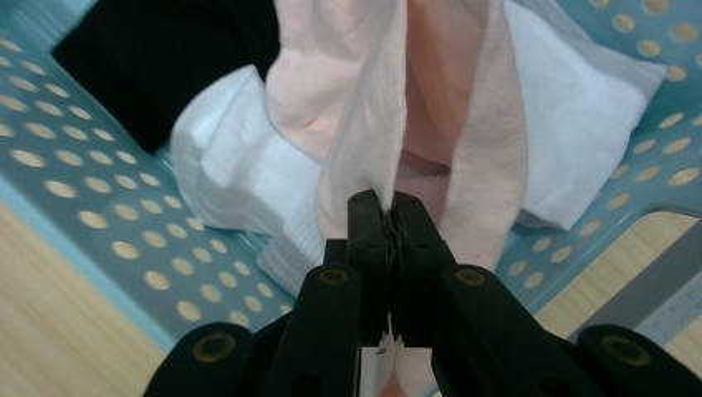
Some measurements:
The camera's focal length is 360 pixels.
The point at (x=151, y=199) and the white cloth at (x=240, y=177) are 3.9cm apart.
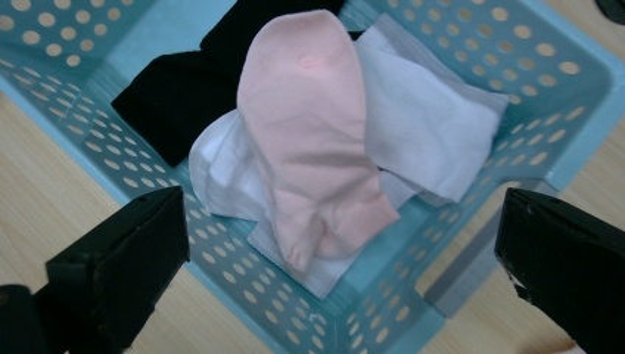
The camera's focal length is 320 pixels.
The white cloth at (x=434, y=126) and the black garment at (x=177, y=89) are 18.3cm apart.
